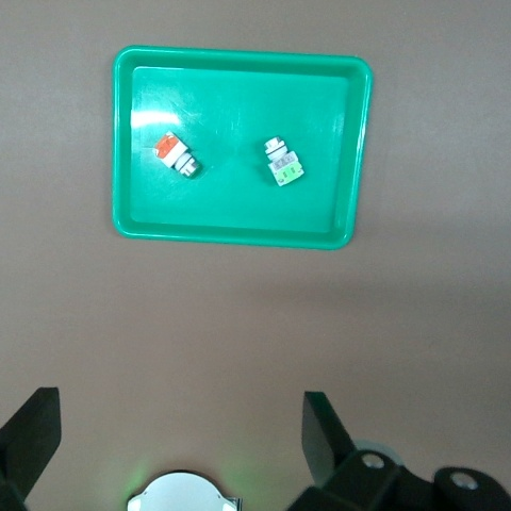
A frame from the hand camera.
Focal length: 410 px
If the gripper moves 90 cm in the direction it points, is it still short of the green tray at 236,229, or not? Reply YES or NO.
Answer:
NO
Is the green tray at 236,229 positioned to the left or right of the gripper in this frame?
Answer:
right
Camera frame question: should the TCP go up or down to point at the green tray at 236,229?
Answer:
up
